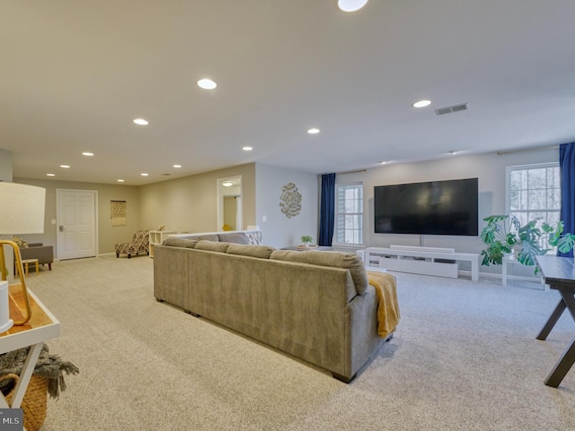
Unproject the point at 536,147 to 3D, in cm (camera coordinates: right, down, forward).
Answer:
(418, -115, 479)

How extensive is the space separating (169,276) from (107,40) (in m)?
2.66

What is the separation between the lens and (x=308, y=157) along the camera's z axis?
5309 millimetres

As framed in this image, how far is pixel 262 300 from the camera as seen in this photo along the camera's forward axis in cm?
242

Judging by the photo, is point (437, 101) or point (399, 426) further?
point (437, 101)

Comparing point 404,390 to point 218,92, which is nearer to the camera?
point 404,390

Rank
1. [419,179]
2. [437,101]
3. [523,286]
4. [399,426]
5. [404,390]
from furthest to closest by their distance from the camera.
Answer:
[419,179] → [523,286] → [437,101] → [404,390] → [399,426]

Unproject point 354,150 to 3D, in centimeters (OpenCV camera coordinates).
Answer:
(115, -113, 480)

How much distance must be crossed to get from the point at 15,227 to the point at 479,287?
5481 millimetres

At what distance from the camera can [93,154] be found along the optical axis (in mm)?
4613

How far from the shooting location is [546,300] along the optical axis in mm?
3807

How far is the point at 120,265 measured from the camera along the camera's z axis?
645 cm

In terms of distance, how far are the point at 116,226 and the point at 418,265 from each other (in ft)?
28.8

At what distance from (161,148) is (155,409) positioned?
3699 millimetres

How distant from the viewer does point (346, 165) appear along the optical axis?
6.22m

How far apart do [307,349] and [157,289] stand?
247cm

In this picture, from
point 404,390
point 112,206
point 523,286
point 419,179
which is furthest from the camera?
point 112,206

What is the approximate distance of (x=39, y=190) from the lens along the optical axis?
49.8 inches

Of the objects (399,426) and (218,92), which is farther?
(218,92)

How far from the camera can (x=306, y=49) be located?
1.83m

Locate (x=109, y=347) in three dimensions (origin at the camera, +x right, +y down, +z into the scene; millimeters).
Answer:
(-1605, 1191, 2405)

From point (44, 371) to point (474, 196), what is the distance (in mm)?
6128

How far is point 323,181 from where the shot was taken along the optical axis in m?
7.45
